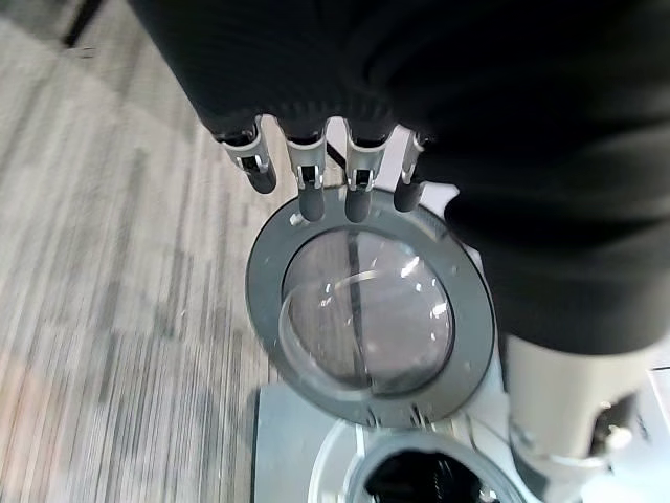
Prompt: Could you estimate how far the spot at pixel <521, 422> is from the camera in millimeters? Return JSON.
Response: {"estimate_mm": 84}

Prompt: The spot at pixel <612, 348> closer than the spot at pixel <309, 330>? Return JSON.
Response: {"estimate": true}

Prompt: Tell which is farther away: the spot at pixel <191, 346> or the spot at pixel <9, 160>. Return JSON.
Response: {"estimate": "spot at pixel <191, 346>"}

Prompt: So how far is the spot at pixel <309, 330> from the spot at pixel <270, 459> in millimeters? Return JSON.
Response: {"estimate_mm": 352}

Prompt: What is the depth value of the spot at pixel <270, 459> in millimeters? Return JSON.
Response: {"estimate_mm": 677}

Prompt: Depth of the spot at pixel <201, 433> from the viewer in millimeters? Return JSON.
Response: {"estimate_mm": 656}

